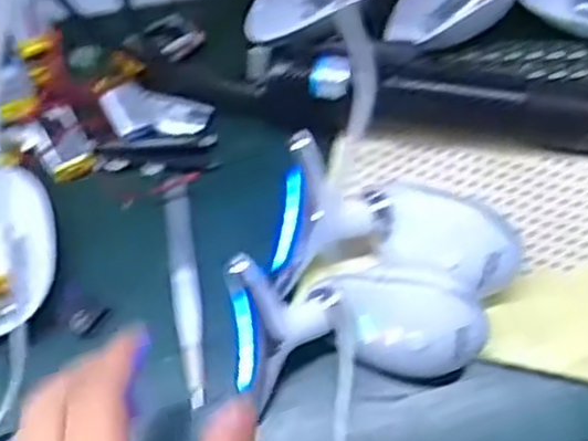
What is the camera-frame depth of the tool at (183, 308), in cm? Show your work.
Edges: (172, 180), (199, 409)
Real size across the view ~ 11.6 cm
Apparent size = sqrt((199 - 172)**2 + (409 - 180)**2) = 231 px
Focal length ~ 800 px
Depth = focal length * real size / apparent size = 800 * 11.6 / 231 = 40.2 cm
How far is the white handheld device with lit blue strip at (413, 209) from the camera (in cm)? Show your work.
Edges: (284, 212), (521, 244)
Real size across the view ~ 11.4 cm
Apparent size = sqrt((521 - 284)**2 + (244 - 212)**2) = 239 px
Depth = focal length * real size / apparent size = 800 * 11.4 / 239 = 38.2 cm
